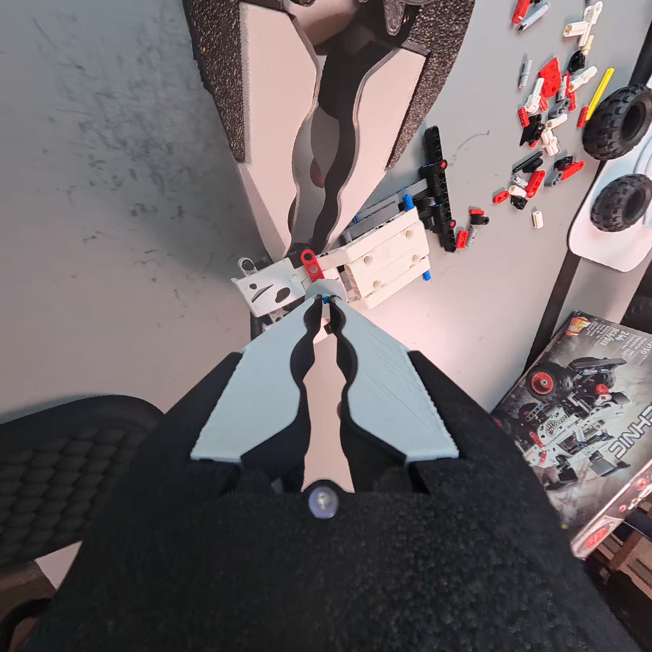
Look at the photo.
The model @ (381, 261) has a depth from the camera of 158 millimetres.
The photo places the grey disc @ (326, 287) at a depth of 151 millimetres.
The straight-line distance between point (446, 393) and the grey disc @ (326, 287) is 89 millimetres.
